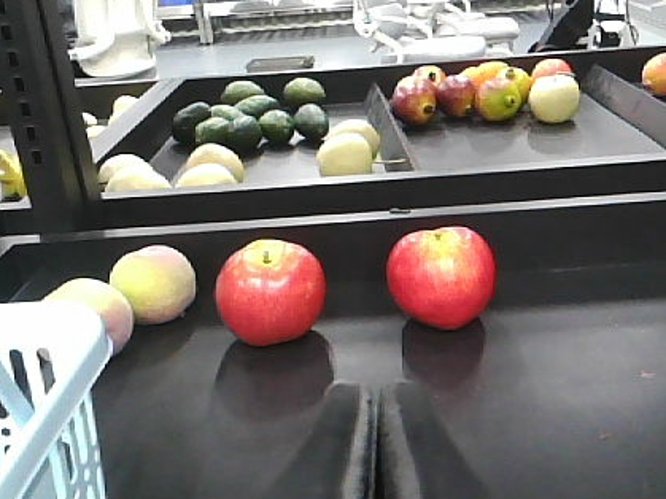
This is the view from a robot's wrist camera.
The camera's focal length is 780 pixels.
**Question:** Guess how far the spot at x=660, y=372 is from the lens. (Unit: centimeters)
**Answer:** The camera is 61.1 centimeters from the spot at x=660, y=372.

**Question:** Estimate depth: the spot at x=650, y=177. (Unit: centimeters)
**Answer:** The camera is 87.3 centimeters from the spot at x=650, y=177.

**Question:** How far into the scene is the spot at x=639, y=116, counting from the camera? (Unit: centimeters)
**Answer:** It's about 123.9 centimeters away.

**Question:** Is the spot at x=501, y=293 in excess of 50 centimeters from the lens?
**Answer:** Yes.

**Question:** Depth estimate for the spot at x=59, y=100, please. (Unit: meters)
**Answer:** 0.822 meters from the camera.

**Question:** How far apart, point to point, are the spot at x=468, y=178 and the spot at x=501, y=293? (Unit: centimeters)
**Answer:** roughly 17.5 centimeters

